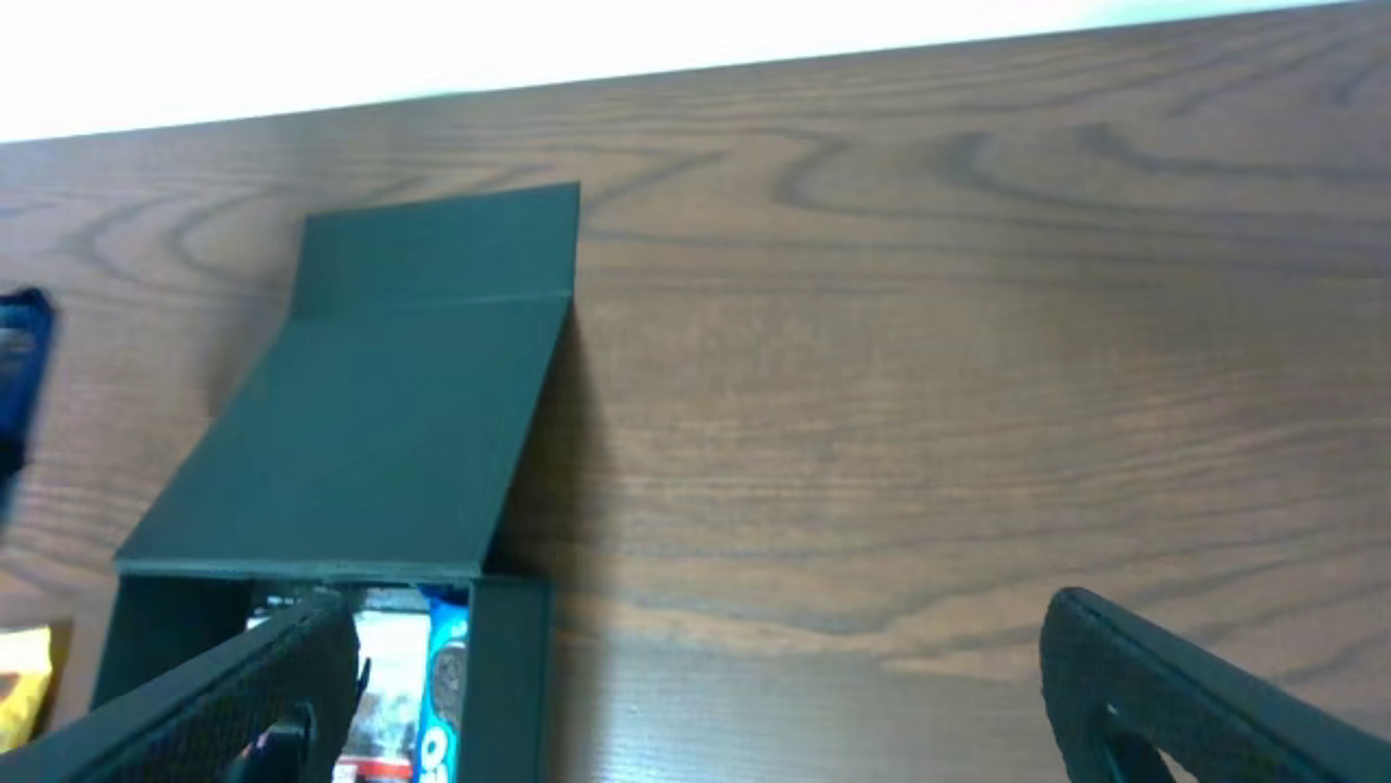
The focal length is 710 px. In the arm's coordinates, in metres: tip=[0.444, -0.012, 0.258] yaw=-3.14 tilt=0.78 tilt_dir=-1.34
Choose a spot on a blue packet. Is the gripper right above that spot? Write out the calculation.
Blue packet: pixel (446, 662)
Where the gripper would land: (811, 631)
Error right in the image ~ -0.167 m
Error up in the image ~ -0.016 m
Image right, in the arm's axes = (cos(yaw), sin(yaw)) = (cos(-3.14), sin(-3.14)) = (-1.000, -0.002)
Image up, in the arm's axes = (-sin(yaw), cos(yaw)) = (0.002, -1.000)
Move = error right * image right + error up * image up = -0.167 * (-1.000, -0.002) + (-0.016) * (0.002, -1.000) = (0.167, 0.016) m
Target = tip + move = (0.444, -0.012) + (0.167, 0.016) = (0.611, 0.004) m
Length of the move = sqrt(0.167**2 + 0.016**2) = 0.168 m
Lined up (within 0.02 m)? 0.168 >= 0.02, so no
